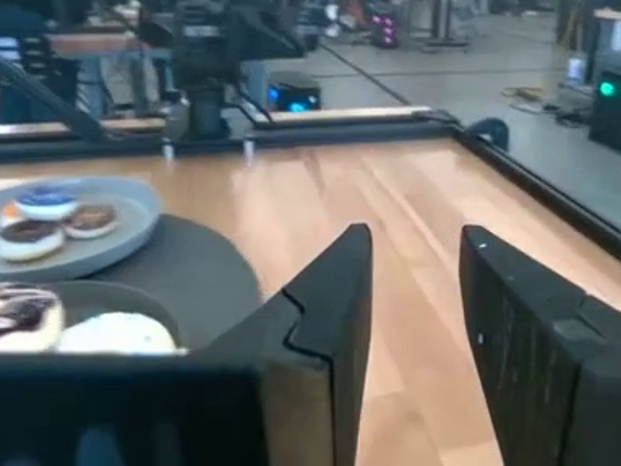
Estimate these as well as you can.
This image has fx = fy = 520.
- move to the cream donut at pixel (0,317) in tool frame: Left by 19.8 cm, down by 10.8 cm, forward by 12.9 cm.
